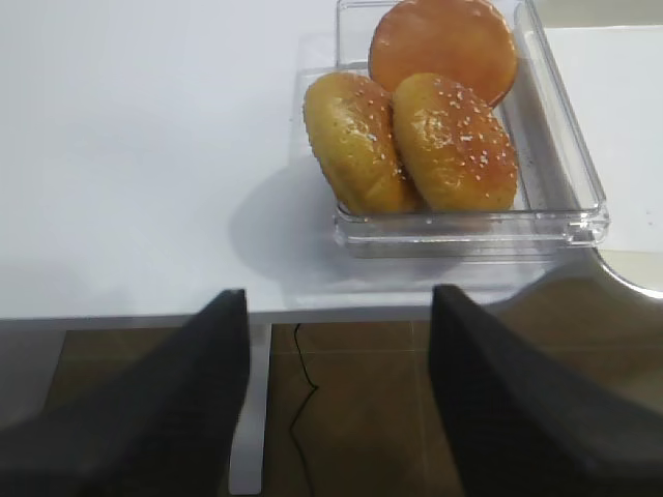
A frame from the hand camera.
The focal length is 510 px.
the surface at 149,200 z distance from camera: 33 centimeters
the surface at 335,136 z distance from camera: 24 centimeters
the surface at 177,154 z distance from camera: 35 centimeters
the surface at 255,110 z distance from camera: 37 centimeters
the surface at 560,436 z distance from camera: 6 centimeters
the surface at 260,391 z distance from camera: 105 centimeters
